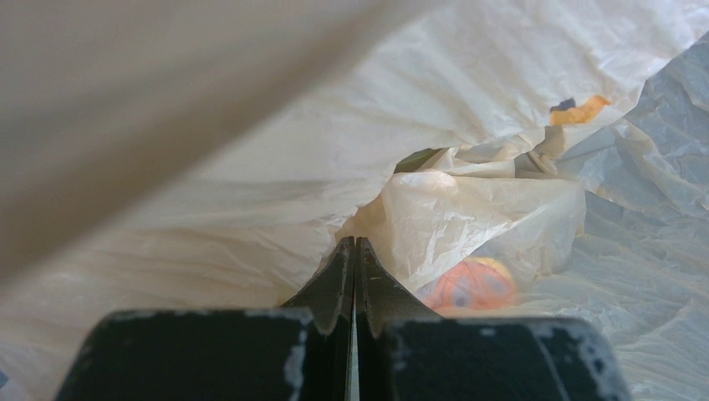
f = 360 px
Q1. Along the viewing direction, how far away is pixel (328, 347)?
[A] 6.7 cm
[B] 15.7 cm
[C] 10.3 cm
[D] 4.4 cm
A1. [D]

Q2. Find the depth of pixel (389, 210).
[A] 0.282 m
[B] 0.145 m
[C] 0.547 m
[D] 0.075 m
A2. [B]

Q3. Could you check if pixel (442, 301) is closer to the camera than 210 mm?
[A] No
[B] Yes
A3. [B]

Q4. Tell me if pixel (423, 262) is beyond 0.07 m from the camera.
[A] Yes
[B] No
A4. [A]

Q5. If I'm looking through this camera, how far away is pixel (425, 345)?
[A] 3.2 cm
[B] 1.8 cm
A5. [A]

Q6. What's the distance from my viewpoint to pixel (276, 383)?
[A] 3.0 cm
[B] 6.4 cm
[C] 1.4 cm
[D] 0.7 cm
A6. [A]

